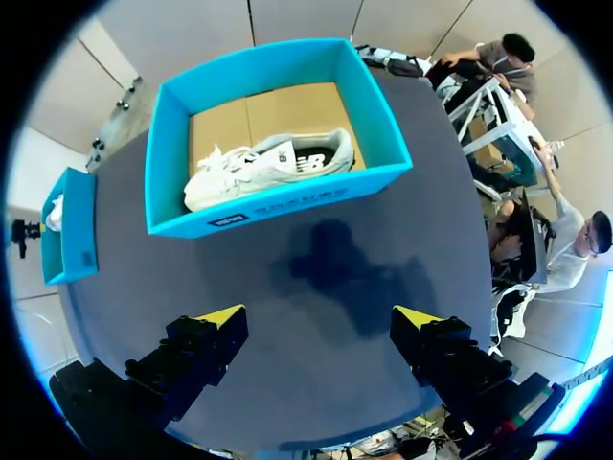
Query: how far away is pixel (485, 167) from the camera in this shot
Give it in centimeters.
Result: 86.4 centimeters.
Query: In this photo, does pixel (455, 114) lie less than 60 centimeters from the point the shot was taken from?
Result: No.
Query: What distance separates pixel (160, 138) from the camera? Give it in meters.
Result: 0.232 meters.
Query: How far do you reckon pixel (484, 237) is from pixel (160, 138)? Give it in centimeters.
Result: 74.7 centimeters.
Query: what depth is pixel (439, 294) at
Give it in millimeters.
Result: 382 millimeters.
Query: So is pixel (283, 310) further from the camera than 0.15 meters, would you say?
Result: Yes.
